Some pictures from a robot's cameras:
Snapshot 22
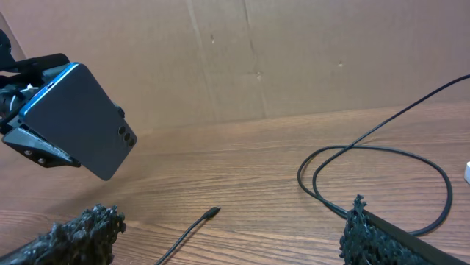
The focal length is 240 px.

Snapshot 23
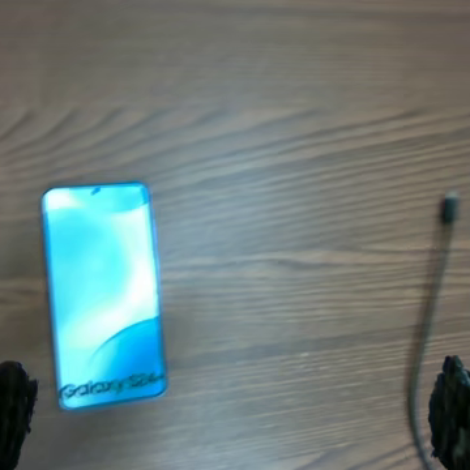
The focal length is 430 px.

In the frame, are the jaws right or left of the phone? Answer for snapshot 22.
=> right
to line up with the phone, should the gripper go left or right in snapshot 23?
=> left
